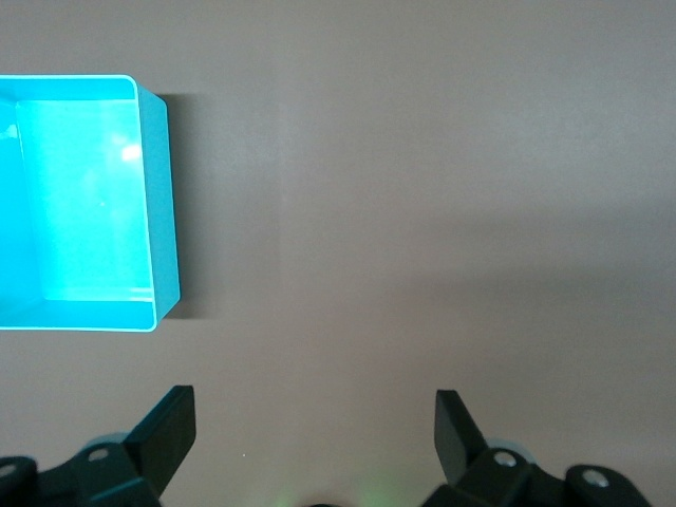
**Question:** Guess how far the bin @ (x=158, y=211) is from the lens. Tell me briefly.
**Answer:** About 559 millimeters from the camera.

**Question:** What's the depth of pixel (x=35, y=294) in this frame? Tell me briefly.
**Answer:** Around 631 millimeters.

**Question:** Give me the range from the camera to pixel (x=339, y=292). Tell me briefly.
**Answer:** I'd say 629 millimeters.

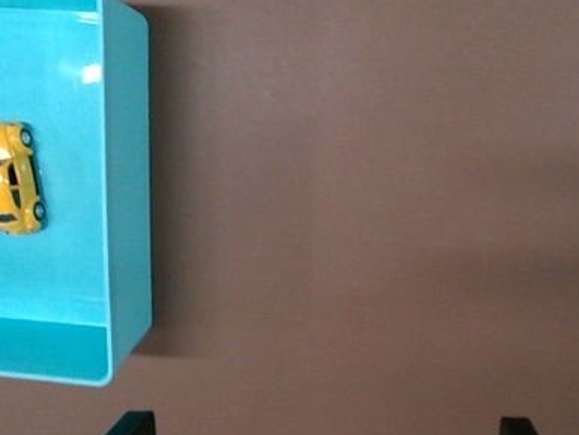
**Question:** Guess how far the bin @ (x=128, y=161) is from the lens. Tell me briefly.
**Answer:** About 518 millimeters from the camera.

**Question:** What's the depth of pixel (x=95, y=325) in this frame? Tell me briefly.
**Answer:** Around 612 millimeters.

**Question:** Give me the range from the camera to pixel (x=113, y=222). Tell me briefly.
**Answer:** I'd say 498 millimeters.

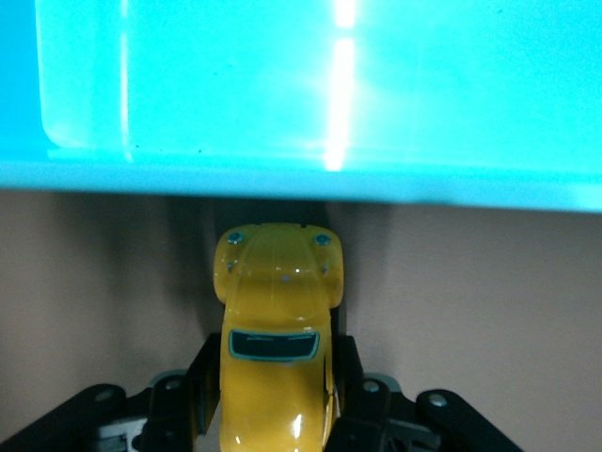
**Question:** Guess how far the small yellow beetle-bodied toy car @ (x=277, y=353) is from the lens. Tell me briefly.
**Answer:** About 121 millimeters from the camera.

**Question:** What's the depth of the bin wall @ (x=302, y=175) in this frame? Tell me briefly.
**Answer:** Around 143 millimeters.

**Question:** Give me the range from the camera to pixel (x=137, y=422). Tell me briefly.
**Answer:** I'd say 105 millimeters.

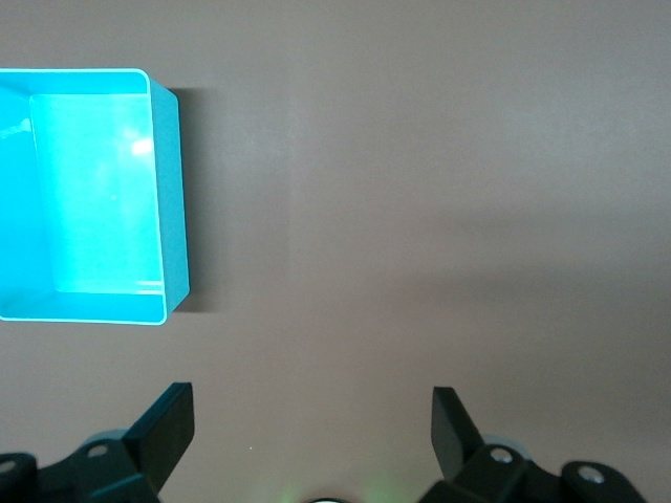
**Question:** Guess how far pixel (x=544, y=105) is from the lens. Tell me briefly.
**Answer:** About 561 millimeters from the camera.

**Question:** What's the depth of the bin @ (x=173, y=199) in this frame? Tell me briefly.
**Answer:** Around 570 millimeters.

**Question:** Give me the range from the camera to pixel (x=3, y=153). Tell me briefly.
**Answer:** I'd say 558 millimeters.

